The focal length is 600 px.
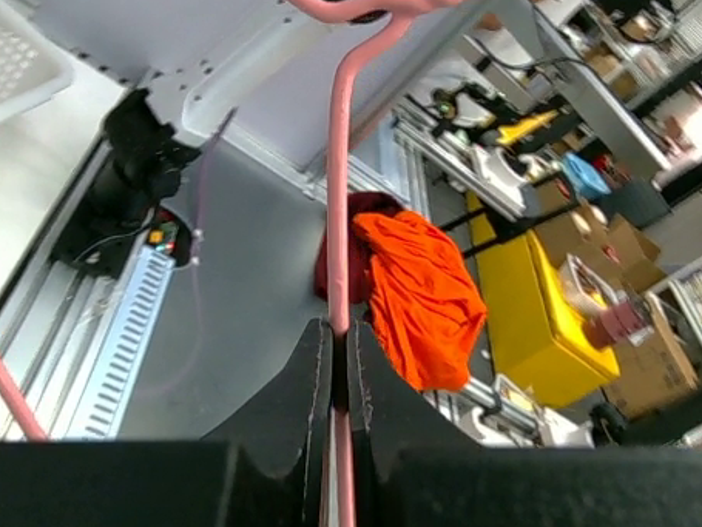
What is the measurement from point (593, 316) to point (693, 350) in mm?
1858

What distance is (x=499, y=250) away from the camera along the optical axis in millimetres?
3469

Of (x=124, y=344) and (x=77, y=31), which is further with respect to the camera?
(x=77, y=31)

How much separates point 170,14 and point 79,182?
309 millimetres

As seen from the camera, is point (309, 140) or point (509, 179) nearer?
point (309, 140)

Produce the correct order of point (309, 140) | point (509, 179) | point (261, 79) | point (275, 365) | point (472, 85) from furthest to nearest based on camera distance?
point (509, 179) → point (472, 85) → point (309, 140) → point (261, 79) → point (275, 365)

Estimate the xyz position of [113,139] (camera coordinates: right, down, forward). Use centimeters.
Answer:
(-23.3, -12.2, 58.4)

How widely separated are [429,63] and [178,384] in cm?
57.7

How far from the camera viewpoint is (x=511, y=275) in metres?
3.277

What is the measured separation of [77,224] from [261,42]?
268mm

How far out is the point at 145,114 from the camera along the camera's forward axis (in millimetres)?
570

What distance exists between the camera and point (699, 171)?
552.9 centimetres

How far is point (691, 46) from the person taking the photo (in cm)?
571.2

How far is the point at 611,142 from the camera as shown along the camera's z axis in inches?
39.42

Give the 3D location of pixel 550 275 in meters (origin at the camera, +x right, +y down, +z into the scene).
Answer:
(1.050, 0.059, 3.175)

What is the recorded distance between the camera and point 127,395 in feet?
1.805

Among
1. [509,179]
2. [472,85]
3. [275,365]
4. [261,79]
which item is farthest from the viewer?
[509,179]

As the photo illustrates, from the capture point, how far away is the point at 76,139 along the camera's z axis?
69.5cm

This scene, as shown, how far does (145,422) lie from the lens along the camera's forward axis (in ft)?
1.792

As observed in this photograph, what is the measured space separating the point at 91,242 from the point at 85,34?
0.401 meters

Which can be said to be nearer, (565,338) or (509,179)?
(509,179)

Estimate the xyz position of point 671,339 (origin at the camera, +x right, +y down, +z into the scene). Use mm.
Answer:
(2058, 488, 3854)

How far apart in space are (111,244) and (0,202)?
4.32 inches
